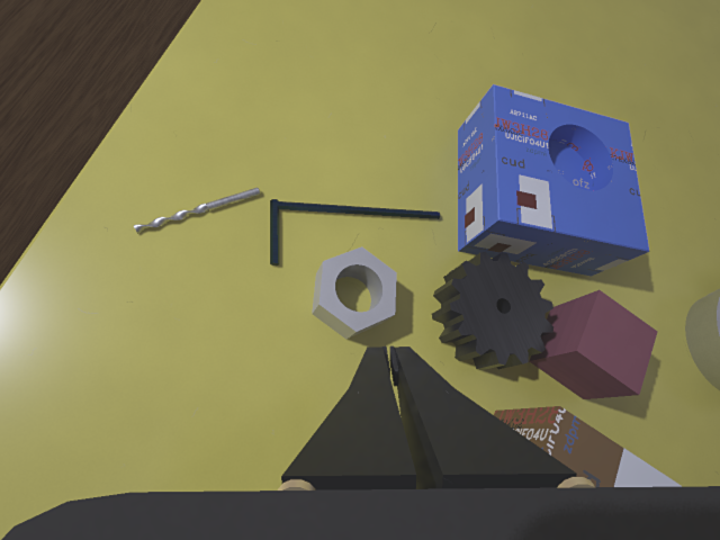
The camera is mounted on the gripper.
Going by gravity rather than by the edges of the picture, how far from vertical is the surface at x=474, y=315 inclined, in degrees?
about 90 degrees
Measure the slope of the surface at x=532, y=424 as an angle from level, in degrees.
about 90 degrees
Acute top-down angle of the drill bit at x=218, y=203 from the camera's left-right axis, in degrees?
about 28 degrees
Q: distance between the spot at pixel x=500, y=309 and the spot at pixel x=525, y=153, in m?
about 0.07 m
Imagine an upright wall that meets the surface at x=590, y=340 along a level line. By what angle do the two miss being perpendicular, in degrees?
about 0 degrees
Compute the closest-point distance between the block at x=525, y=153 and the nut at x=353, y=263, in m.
about 0.04 m
